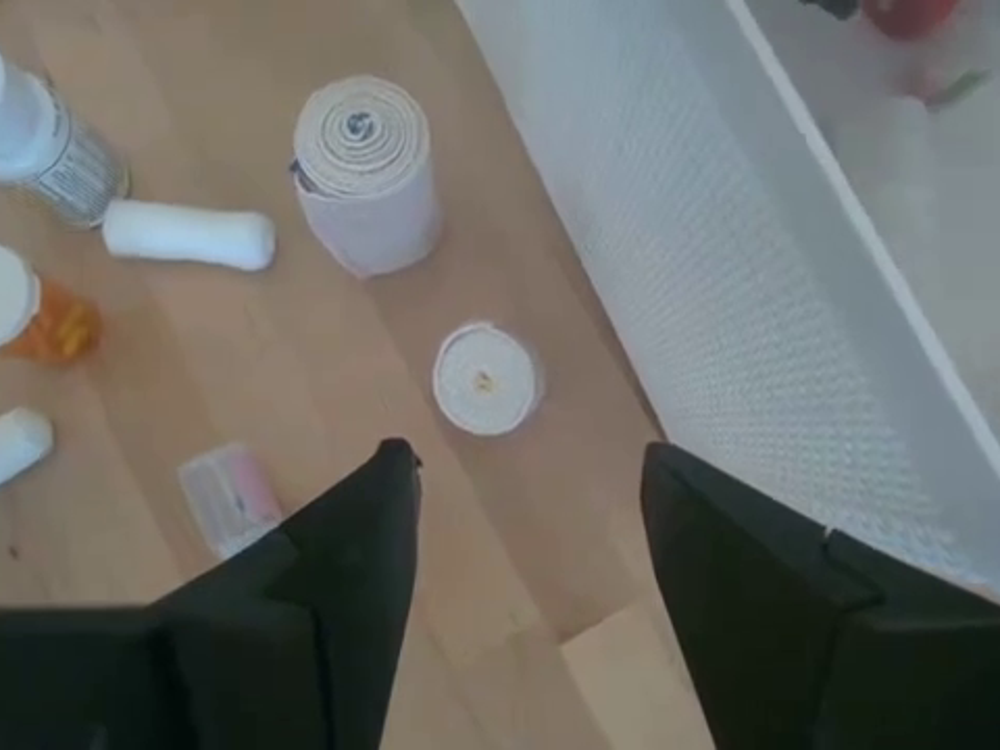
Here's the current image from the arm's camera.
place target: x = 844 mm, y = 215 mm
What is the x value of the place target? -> The x value of the place target is 844 mm.
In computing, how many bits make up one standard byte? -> One standard byte is made up of eight bits.
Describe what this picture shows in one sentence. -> A dark two-fingered gripper hovers over a wooden surface scattered with rolled bandages, bottles and other small items, beside a white textured bin.
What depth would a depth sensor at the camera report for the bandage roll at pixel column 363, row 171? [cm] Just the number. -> 24.8
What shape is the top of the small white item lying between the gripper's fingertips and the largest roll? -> Its top is round, like a disc.
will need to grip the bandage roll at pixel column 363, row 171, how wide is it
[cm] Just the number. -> 5.3
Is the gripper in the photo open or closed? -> The gripper is open, with a wide gap between its two fingers.
